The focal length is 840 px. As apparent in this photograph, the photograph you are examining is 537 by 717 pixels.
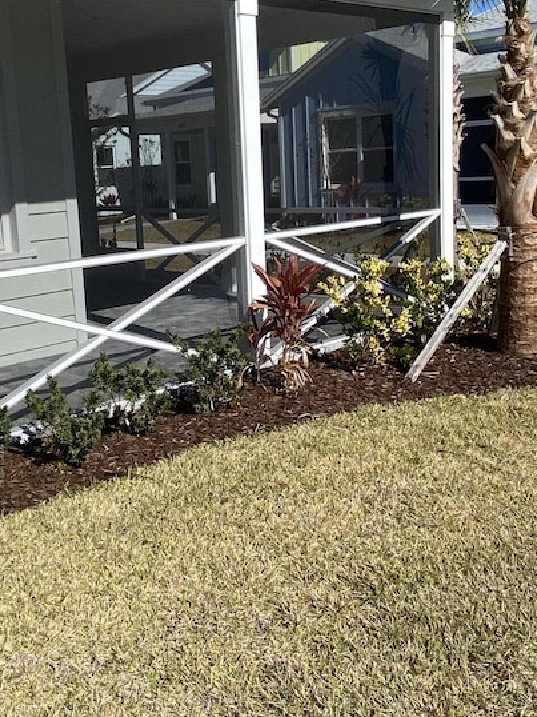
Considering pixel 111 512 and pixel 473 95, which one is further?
pixel 473 95

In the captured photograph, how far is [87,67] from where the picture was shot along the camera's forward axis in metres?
10.8

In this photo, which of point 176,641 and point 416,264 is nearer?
point 176,641

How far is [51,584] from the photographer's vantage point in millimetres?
3525

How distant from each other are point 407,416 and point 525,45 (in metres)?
2.96

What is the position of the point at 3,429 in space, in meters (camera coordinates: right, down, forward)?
(-1.44, 0.39, 4.52)

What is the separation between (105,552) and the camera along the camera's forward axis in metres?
3.79

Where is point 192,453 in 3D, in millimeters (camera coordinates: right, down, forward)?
(-452, 561, 5011)

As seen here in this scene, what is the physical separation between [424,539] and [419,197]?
5.35 meters

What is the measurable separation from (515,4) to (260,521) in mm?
4422

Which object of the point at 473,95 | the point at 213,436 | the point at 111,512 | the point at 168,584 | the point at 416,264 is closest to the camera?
the point at 168,584

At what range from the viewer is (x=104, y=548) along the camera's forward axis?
12.6 feet

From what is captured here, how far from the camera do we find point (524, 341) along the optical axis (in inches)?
263

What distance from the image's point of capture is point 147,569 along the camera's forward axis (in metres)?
3.62

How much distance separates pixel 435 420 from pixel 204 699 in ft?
10.0

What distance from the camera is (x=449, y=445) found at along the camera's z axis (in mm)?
5014

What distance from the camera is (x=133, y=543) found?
388 centimetres

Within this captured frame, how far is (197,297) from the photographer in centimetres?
1024

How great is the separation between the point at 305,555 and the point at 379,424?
1.86 m

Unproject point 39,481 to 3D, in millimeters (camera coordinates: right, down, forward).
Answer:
(-1266, 680, 4626)

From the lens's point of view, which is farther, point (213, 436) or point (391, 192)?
point (391, 192)

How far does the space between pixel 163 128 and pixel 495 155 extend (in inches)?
286

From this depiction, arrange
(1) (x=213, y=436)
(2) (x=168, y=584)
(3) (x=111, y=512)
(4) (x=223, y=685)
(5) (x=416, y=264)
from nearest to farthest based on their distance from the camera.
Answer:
(4) (x=223, y=685) → (2) (x=168, y=584) → (3) (x=111, y=512) → (1) (x=213, y=436) → (5) (x=416, y=264)
